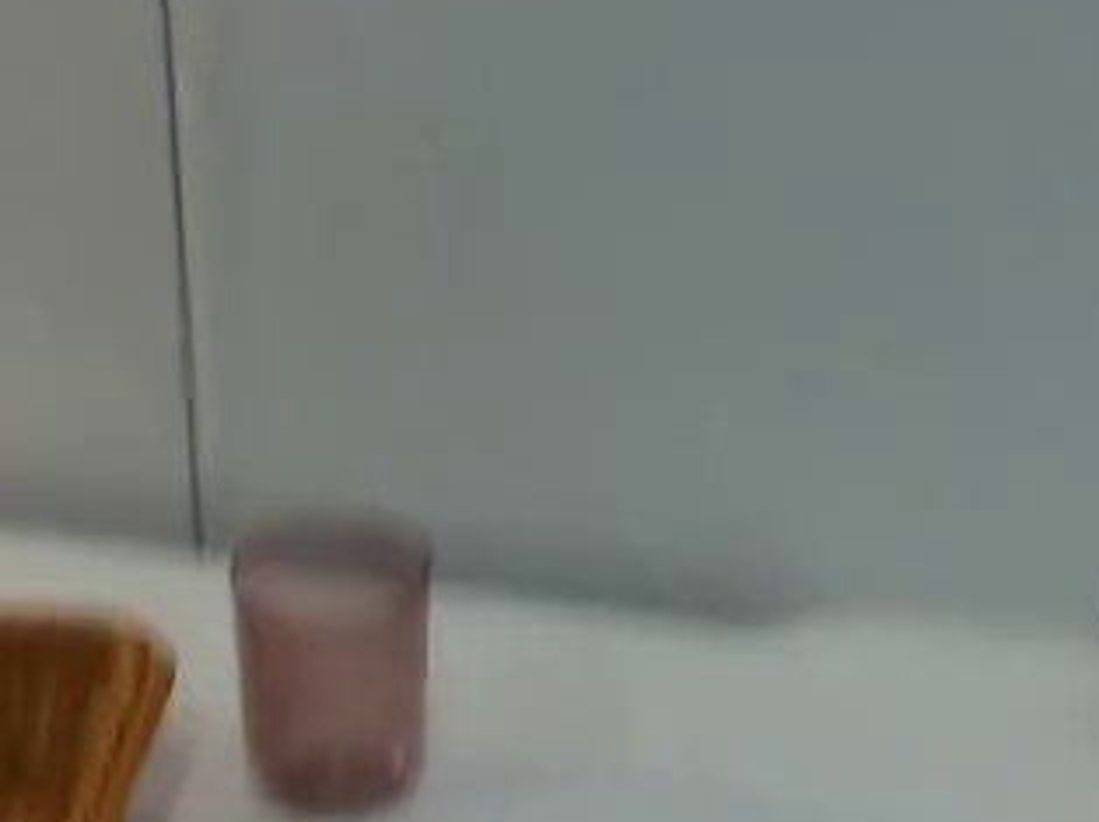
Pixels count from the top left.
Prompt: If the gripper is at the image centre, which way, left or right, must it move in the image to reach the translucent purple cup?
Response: left

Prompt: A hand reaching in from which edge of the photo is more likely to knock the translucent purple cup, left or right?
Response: left

